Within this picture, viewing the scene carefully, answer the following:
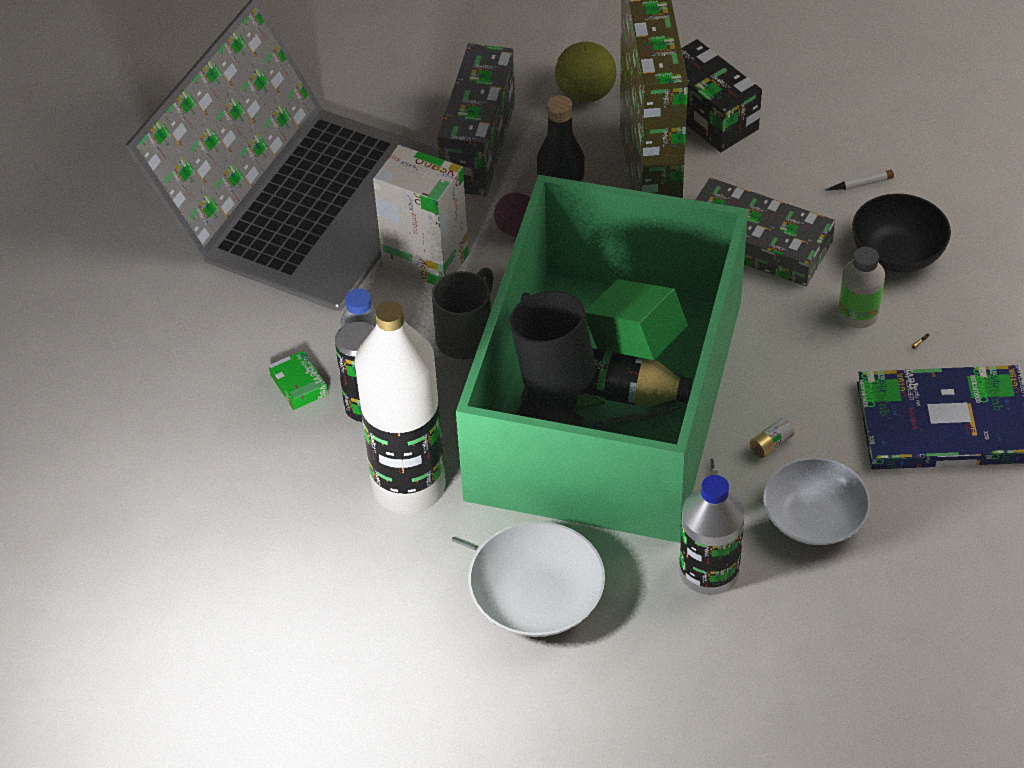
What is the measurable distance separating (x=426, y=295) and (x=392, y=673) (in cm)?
56.1

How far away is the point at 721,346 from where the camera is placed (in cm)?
259.8

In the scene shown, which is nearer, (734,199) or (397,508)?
(397,508)

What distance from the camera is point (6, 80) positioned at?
305.4 centimetres

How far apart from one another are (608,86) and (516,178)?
18.7 centimetres

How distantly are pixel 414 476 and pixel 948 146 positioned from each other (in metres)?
0.913

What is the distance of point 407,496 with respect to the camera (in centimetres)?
253.3

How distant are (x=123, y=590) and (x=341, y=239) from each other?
0.579 m

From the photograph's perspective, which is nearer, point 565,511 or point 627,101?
point 565,511

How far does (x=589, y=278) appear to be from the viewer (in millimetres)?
2775

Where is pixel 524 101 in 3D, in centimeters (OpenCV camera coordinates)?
(1.7, -38.8, 299.6)

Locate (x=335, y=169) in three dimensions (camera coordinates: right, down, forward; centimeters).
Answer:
(-23.5, -28.6, 290.7)

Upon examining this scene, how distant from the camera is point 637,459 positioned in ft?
7.941

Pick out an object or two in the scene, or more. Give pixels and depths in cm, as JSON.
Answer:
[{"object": "laptop", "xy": [267, 168], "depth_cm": 290.1}, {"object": "ball", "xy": [511, 212], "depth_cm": 279.4}]

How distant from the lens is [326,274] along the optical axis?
2788 mm

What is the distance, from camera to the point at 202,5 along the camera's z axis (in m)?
3.143

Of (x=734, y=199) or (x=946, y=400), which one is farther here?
(x=734, y=199)

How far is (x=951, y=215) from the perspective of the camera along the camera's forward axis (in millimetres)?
2837
